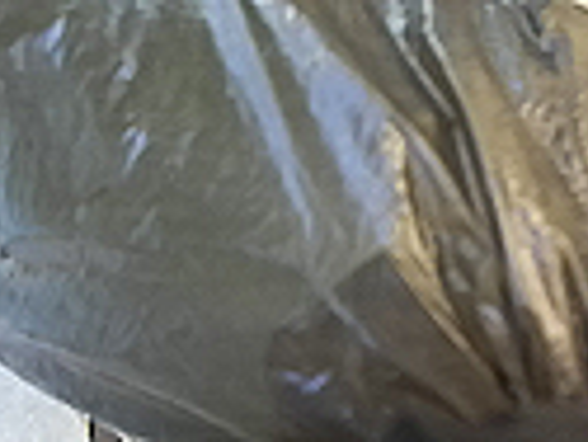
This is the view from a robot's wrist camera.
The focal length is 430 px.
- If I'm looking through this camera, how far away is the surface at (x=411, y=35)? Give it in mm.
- Roughly 126 millimeters from the viewpoint.
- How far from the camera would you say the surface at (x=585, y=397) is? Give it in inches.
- That's 4.6 inches.
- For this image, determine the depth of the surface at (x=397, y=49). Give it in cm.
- I'd say 12.7 centimeters.
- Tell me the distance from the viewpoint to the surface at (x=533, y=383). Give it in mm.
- The surface at (x=533, y=383) sits about 116 millimeters away.
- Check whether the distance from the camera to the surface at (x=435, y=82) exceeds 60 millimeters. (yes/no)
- Yes.
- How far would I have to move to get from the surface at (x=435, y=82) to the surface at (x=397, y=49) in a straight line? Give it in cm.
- About 1.5 centimeters, straight-line.
